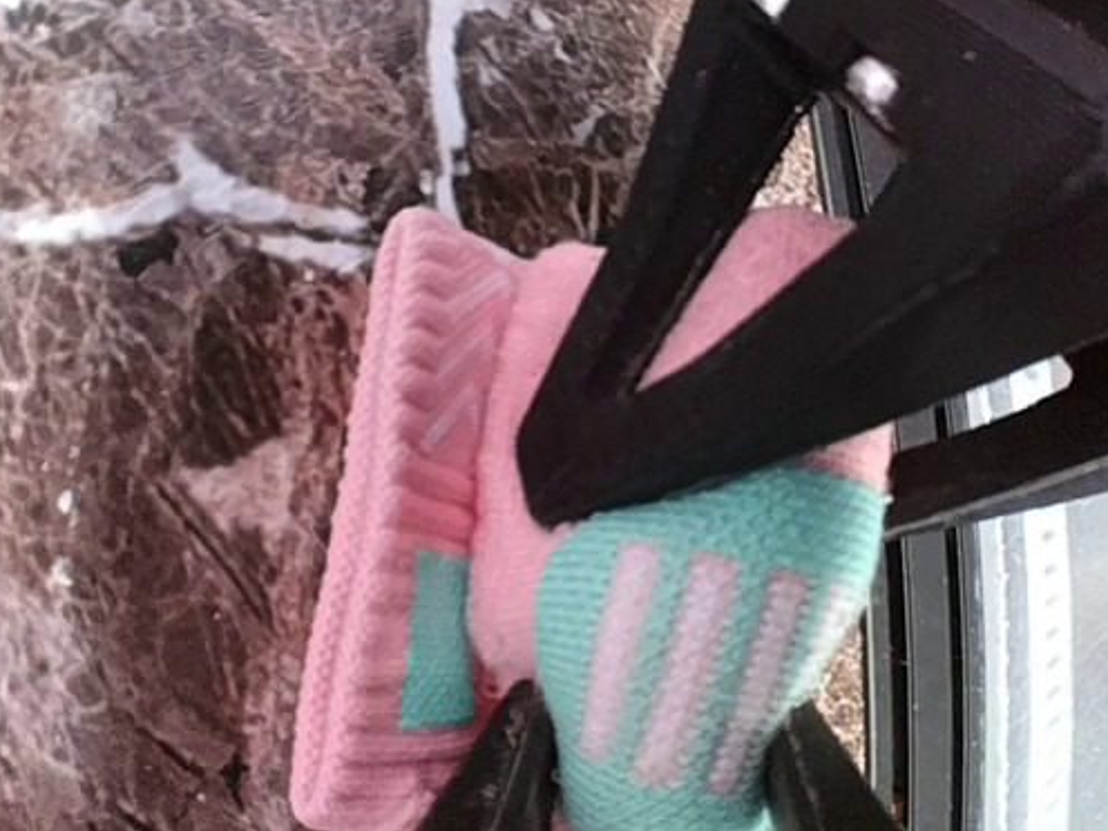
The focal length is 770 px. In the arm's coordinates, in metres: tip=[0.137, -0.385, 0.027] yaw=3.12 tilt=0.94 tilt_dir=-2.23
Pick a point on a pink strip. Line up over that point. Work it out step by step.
Pink strip: at (709, 593)
Where the gripper would land: (558, 679)
Offset right in the picture ≈ -0.009 m, after correcting for the viewing angle (in raw pixels, the point is right of the landing spot)
Offset up in the picture ≈ 0.017 m
Picture right, in the arm's axes = (cos(yaw), sin(yaw)) = (cos(3.12), sin(3.12)) = (-1.000, 0.022)
Picture up, in the arm's axes = (-sin(yaw), cos(yaw)) = (-0.022, -1.000)
Move = offset right * picture right + offset up * picture up = -0.009 * (-1.000, 0.022) + 0.017 * (-0.022, -1.000) = (0.009, -0.017) m
Target = tip + move = (0.137, -0.385) + (0.009, -0.017) = (0.146, -0.402) m
Distance to move = sqrt(0.009^2 + (-0.017)^2) = 0.019 m
Already lined up (within 0.02 m)? 0.019 < 0.02, so yes
